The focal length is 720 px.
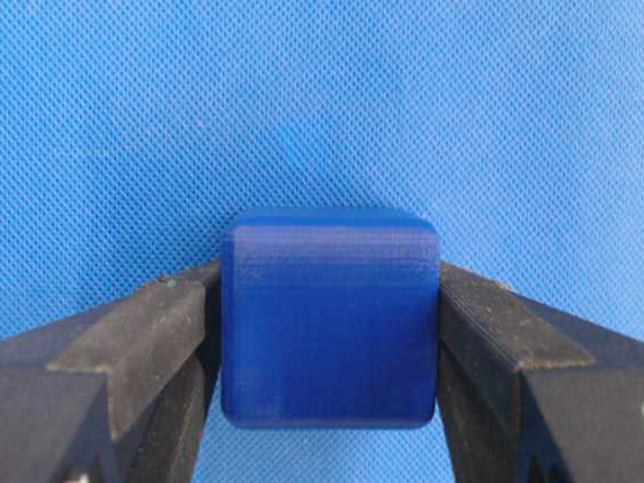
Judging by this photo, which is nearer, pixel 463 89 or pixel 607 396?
pixel 607 396

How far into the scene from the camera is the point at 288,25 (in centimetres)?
16.4

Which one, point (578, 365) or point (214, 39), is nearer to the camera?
point (578, 365)

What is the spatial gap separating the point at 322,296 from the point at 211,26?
7.0cm

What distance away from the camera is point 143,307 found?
12.2cm

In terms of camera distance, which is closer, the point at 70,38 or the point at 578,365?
the point at 578,365

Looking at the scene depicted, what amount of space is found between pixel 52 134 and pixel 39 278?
1.33 inches

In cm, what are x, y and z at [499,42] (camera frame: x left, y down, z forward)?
(-4.2, -4.7, 16.9)

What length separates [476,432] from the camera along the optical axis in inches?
5.03

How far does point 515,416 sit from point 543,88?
3.84 inches

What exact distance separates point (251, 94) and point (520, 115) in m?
0.064

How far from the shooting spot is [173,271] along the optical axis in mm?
170

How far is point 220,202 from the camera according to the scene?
6.63 inches

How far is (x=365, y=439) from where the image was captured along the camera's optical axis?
18.0 cm

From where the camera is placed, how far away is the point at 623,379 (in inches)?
3.56

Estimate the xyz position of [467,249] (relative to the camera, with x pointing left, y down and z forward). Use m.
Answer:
(-0.036, 0.002, 0.175)

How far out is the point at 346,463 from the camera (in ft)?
0.589

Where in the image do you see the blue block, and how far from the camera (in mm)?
(328, 321), 136 mm
